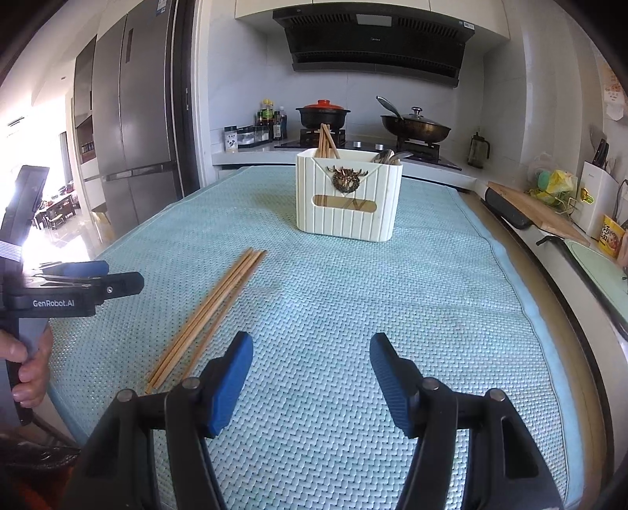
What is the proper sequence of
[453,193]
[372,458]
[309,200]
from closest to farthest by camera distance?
[372,458] → [309,200] → [453,193]

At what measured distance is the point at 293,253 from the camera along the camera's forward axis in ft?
1.092

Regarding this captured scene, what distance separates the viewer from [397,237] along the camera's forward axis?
1.270 ft

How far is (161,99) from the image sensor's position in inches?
26.92

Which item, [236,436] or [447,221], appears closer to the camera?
[236,436]

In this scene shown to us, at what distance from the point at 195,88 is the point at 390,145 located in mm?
980

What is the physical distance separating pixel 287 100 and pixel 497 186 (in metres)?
1.184

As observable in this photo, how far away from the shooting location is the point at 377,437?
139mm

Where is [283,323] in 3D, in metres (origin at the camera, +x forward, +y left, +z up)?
(0.232, 0.027, -0.051)

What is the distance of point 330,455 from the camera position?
130 mm

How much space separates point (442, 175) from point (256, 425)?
33.09 inches

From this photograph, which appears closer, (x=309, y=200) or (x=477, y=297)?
(x=477, y=297)

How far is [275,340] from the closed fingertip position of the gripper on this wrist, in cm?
9.6

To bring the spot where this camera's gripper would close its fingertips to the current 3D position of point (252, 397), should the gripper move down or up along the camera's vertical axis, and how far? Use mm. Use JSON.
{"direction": "down", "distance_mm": 62}

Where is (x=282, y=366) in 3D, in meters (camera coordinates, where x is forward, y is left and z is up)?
(0.193, 0.024, -0.081)

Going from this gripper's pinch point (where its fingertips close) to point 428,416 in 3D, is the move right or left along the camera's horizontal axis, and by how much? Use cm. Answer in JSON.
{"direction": "right", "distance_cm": 3.5}

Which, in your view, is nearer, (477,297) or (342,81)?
(477,297)

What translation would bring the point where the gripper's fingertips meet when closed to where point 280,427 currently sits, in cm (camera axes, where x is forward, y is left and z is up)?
(1.8, 2.3, -7.6)

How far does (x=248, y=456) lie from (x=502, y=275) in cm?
41.1

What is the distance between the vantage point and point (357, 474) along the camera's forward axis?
117 mm

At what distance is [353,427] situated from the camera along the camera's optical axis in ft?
0.485

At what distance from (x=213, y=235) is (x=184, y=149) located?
696 mm

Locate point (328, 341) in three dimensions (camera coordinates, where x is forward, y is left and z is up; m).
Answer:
(0.217, -0.017, -0.065)

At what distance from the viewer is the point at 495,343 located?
19.8cm

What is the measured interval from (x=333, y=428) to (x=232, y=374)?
10.7cm

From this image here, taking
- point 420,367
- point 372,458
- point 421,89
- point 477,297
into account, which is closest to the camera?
point 372,458

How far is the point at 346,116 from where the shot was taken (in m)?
1.125
